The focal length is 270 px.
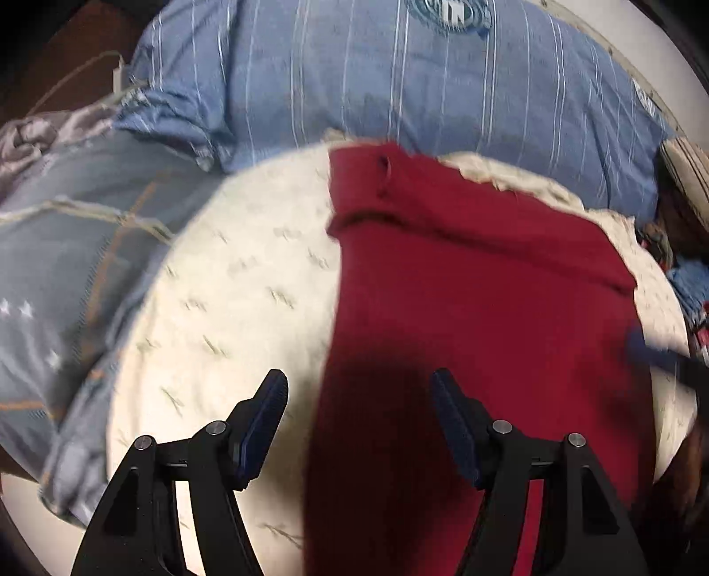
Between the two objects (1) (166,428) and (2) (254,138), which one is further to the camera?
(2) (254,138)

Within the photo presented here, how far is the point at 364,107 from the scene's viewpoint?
326 millimetres

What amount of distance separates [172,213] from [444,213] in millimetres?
283

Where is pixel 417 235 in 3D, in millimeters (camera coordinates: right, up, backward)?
(49, 53, -216)

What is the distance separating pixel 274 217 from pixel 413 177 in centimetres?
13.9

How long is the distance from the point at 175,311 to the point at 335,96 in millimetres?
347

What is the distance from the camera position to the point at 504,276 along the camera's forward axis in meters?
0.195

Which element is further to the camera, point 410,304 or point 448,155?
point 448,155

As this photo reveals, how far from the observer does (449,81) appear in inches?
11.90

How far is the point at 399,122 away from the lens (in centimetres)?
33.9

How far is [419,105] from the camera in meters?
0.324

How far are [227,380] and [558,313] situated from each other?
0.240 meters

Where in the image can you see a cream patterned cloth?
(230, 292)

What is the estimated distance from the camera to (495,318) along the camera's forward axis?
6.73 inches

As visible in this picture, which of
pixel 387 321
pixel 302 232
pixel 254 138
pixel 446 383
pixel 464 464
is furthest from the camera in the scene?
pixel 254 138

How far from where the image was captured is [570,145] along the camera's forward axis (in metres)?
0.346

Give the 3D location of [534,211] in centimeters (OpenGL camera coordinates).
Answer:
(19.5, 9.9, -24.7)

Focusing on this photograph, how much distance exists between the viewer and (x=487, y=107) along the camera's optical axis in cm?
32.0
